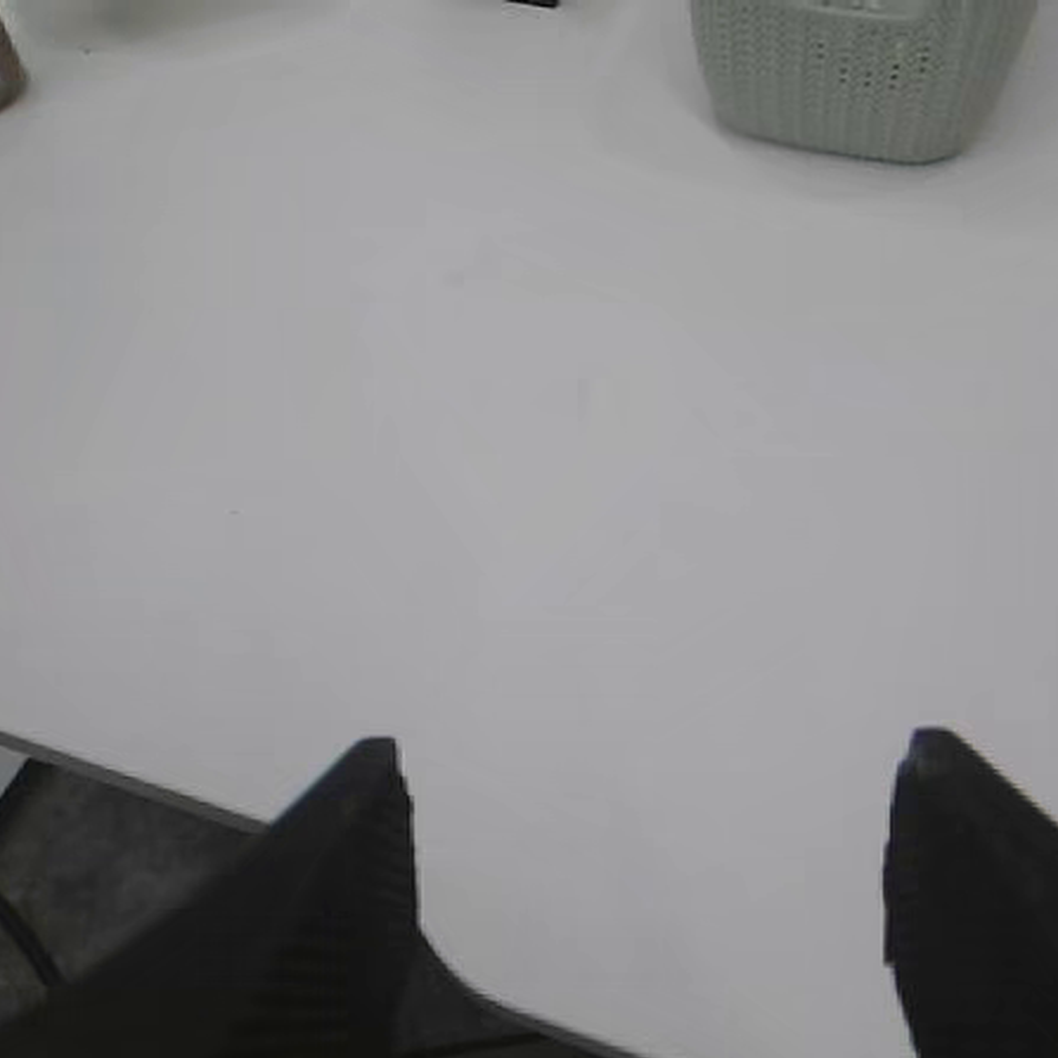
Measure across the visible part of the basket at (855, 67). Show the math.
Actual span ~ 12.9 cm
Edges: (704, 82), (1004, 82)
Span in pixels = 1004 - 704 = 300 px
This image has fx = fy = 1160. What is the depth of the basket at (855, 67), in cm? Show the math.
Depth = focal length * actual span / span in pixels = 1160 * 12.9 / 300 = 49.9 cm
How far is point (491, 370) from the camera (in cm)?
45.2
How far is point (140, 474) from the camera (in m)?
0.427
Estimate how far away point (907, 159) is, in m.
0.517
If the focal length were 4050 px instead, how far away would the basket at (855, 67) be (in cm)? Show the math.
Depth = focal length * actual span / span in pixels = 4050 * 12.9 / 300 = 174.2 cm
